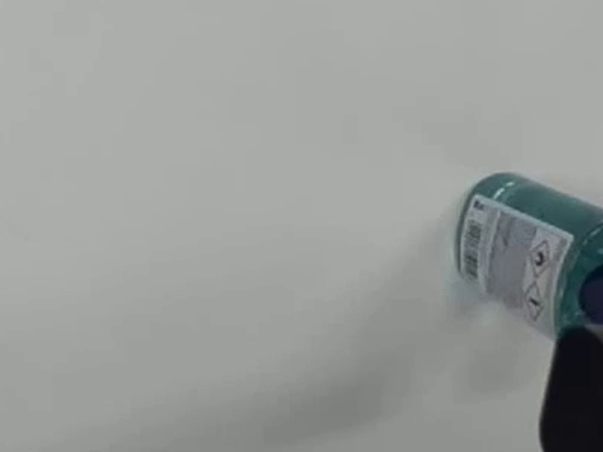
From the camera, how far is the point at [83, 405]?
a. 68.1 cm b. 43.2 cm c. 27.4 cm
b. 43.2 cm
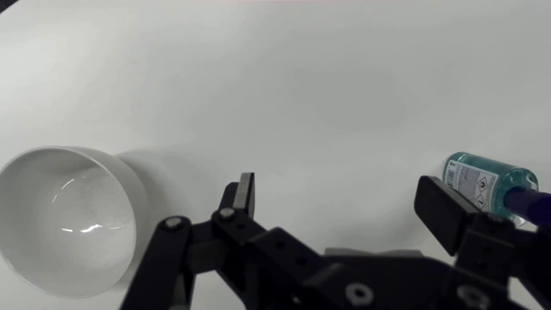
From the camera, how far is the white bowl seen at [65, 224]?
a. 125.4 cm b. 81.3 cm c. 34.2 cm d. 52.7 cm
c. 34.2 cm
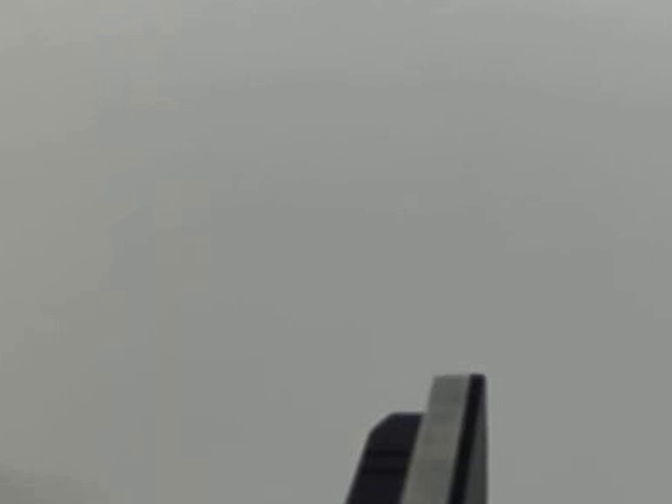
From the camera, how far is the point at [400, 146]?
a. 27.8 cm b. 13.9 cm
a. 27.8 cm
